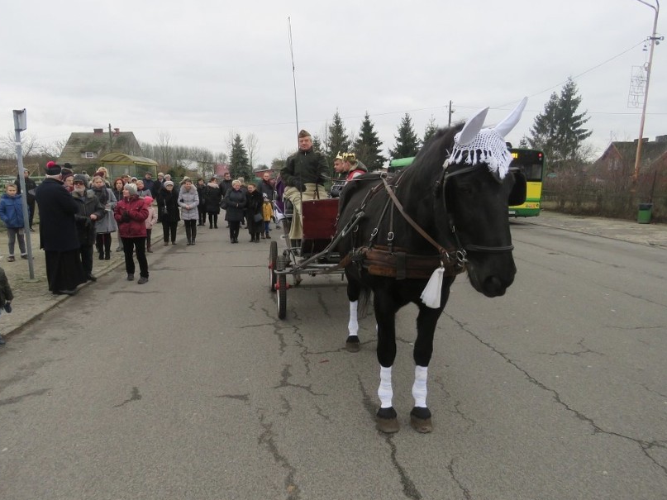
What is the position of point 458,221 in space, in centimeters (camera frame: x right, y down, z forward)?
(70, -16, 248)

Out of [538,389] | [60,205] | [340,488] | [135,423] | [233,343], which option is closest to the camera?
[340,488]

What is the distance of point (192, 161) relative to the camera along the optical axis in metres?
62.1

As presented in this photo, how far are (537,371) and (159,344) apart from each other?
3.85 m

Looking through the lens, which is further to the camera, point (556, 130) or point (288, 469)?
point (556, 130)

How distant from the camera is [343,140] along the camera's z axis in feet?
151

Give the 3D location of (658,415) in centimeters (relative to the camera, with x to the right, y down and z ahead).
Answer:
(242, 123, 332)

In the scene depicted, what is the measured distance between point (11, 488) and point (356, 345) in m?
3.00

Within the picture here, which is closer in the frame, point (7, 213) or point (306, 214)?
point (306, 214)

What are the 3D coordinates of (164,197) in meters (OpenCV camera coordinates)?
(-4.75, -1.46, 12.28)

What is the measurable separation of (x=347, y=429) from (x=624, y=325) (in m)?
4.17

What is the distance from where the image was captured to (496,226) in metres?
2.35

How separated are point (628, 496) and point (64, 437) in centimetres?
351

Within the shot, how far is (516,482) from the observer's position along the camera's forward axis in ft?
8.44

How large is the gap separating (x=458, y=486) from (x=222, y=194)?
15373 millimetres

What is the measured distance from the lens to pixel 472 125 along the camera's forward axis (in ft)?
7.74

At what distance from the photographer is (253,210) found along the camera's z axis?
517 inches

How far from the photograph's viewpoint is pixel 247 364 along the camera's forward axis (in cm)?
424

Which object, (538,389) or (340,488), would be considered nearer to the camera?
(340,488)

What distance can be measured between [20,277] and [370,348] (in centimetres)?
656

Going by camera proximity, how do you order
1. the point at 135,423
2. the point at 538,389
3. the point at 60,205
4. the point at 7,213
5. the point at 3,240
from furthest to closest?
1. the point at 3,240
2. the point at 7,213
3. the point at 60,205
4. the point at 538,389
5. the point at 135,423

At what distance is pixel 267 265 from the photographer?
30.9ft

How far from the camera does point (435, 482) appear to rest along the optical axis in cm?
258
